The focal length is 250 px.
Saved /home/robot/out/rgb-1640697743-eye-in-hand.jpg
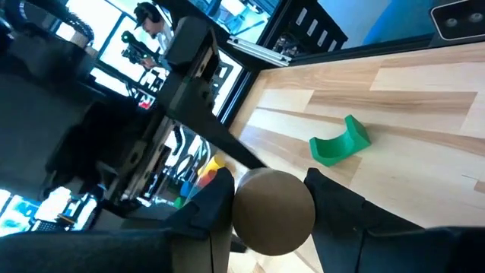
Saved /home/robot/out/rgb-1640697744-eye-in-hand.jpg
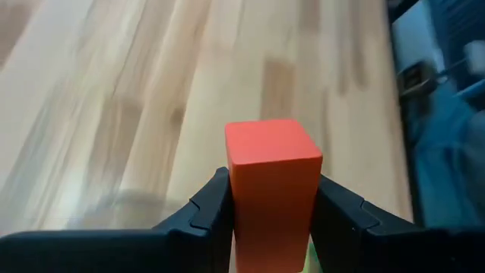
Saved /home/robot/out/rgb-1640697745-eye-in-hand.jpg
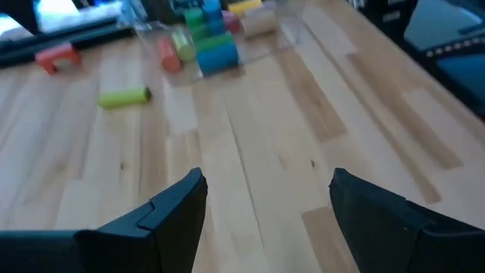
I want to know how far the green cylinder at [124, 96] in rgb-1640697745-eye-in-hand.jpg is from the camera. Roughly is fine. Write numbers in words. Thirty-eight centimetres
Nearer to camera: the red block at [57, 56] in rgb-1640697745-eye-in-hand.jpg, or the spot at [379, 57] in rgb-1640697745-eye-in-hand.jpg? The spot at [379, 57] in rgb-1640697745-eye-in-hand.jpg
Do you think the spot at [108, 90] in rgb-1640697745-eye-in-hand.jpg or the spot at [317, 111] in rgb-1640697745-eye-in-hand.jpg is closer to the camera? The spot at [317, 111] in rgb-1640697745-eye-in-hand.jpg
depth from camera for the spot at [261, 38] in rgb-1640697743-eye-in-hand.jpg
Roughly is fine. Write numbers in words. Sixty-four centimetres
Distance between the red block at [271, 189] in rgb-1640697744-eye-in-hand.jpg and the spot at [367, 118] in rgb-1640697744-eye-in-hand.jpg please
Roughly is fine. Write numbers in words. Thirty-four centimetres
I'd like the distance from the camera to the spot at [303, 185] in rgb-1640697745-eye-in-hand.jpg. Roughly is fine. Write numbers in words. Twenty-six centimetres
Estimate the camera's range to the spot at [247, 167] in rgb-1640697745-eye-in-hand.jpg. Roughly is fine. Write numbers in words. Twenty-eight centimetres
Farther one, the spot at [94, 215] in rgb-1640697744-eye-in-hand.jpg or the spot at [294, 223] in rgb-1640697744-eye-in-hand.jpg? The spot at [94, 215] in rgb-1640697744-eye-in-hand.jpg
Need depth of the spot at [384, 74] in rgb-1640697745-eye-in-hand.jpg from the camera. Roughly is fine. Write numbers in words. Thirty-four centimetres
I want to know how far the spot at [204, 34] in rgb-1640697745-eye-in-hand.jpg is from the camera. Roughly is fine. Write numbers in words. Forty centimetres
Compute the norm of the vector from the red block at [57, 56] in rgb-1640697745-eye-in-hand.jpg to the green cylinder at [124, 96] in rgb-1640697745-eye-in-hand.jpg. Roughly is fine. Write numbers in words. Twenty centimetres
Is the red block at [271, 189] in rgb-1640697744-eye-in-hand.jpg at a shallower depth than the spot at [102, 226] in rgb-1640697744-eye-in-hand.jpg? Yep
